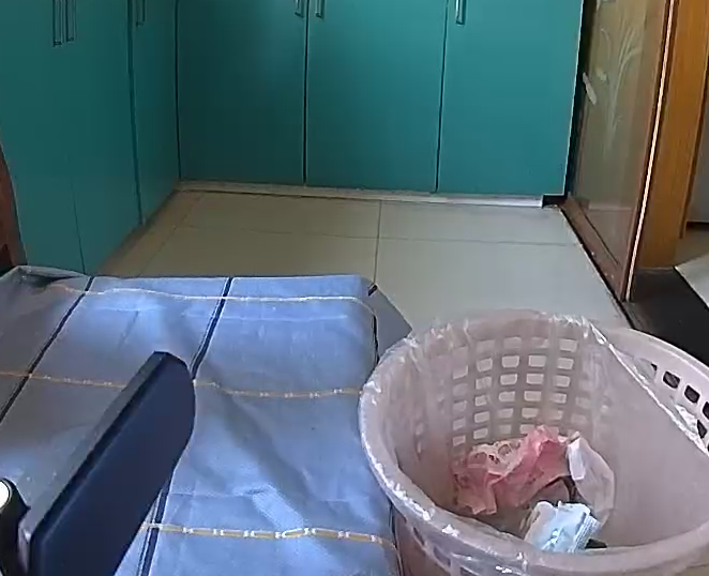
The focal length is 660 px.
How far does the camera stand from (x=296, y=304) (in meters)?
0.675

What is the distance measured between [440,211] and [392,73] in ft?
1.511

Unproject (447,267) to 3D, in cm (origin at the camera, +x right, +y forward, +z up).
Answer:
(24.4, 173.7, 5.5)

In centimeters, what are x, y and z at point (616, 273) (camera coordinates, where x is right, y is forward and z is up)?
(66.7, 160.2, 2.5)

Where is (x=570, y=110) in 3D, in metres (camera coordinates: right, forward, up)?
(0.678, 1.948, 0.554)

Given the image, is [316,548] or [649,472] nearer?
[316,548]

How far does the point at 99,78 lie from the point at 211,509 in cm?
128.8

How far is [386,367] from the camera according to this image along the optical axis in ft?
1.603

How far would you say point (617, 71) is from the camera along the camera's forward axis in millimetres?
1589

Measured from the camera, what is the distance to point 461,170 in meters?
2.064

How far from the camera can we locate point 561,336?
55.0cm

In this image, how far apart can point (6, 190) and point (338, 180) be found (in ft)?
4.932

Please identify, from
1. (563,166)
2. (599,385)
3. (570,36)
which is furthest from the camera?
(563,166)

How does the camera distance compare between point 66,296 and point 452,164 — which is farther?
point 452,164

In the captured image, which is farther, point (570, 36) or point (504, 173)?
point (504, 173)

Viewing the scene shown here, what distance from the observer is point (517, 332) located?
553 millimetres

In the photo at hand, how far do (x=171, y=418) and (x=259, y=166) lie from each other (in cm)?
204.2

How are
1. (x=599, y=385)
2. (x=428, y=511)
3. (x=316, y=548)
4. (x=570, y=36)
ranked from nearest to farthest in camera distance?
(x=428, y=511)
(x=316, y=548)
(x=599, y=385)
(x=570, y=36)

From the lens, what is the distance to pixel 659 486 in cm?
45.4

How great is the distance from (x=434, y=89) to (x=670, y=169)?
77.7cm

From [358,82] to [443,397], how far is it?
1.581m

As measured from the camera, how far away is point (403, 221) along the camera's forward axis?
6.571ft

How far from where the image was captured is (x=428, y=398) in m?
0.523
